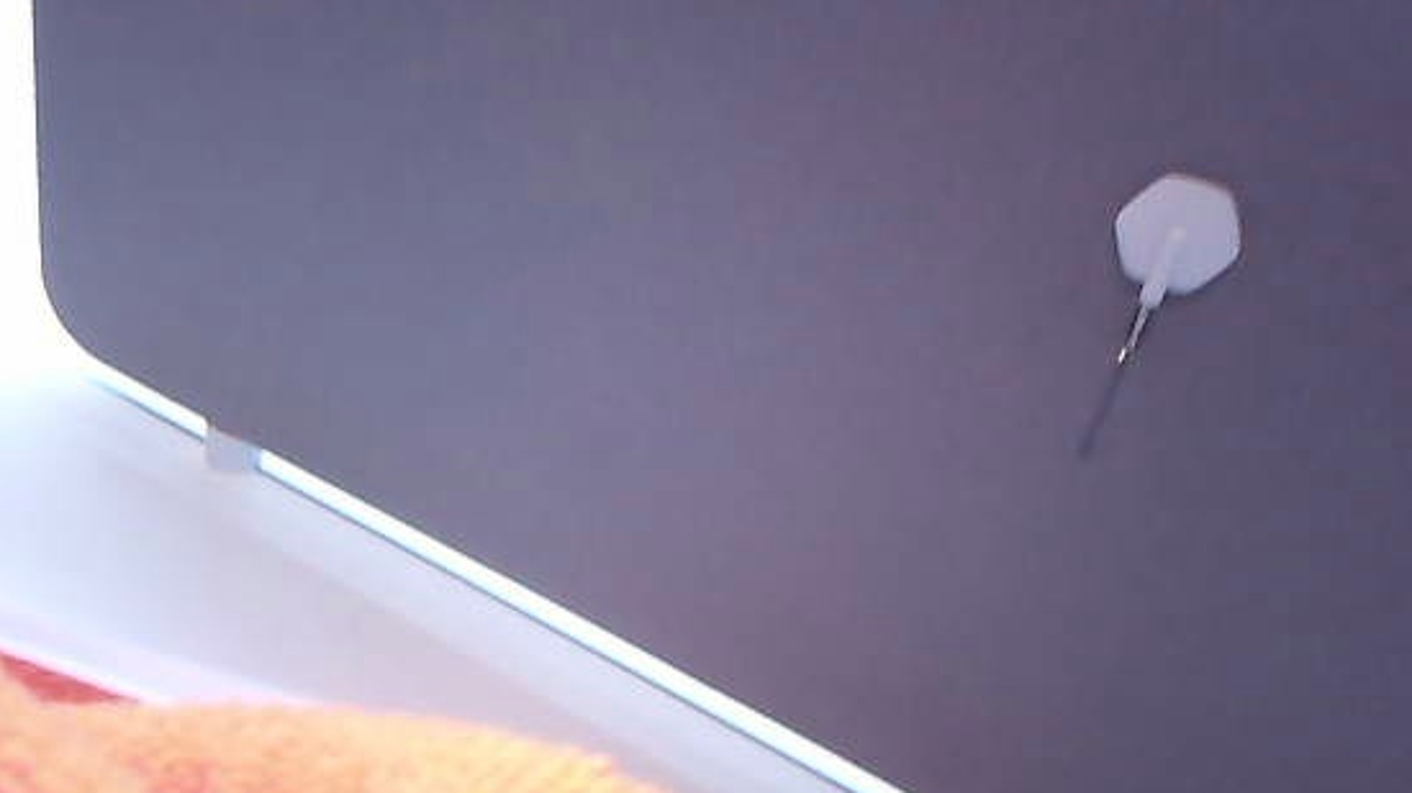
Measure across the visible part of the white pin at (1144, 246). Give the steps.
Real size: about 2.8 cm
Edges: (1118, 217), (1189, 294)
Apparent size = sqrt((1189 - 1118)^2 + (294 - 217)^2) = 105 px
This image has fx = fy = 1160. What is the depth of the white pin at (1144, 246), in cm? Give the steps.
Distance = focal length * real size / apparent size = 1160 * 2.8 / 105 = 30.9 cm
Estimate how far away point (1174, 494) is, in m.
0.34
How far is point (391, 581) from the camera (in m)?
0.48
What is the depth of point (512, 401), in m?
0.43
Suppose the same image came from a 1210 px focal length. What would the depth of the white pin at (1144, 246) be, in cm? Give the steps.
Distance = focal length * real size / apparent size = 1210 * 2.8 / 105 = 32.3 cm
